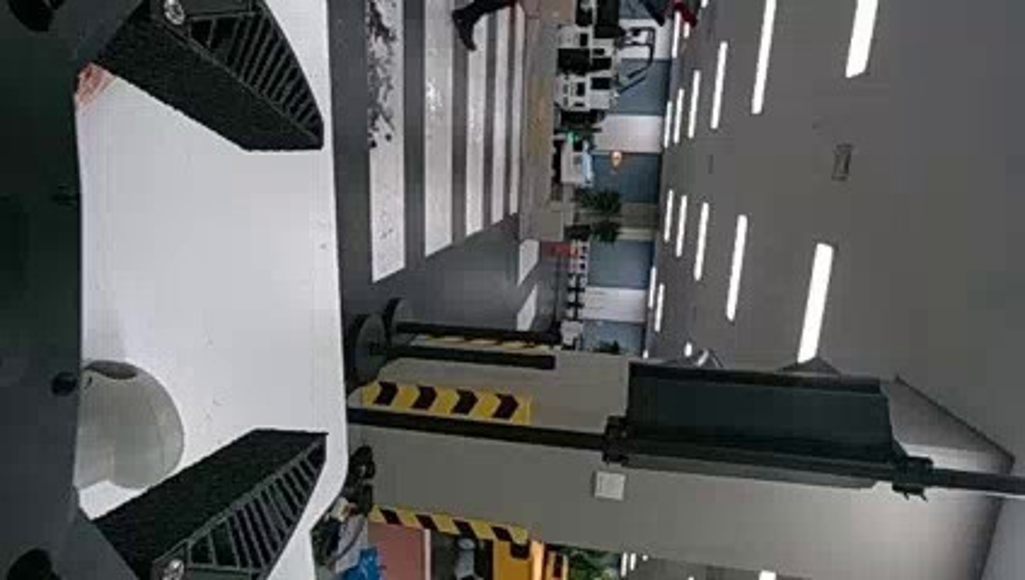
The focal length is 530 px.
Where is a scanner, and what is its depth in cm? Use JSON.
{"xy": [131, 424], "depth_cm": 28.0}
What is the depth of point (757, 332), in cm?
522.4
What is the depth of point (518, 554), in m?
4.381
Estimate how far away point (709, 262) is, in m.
7.670
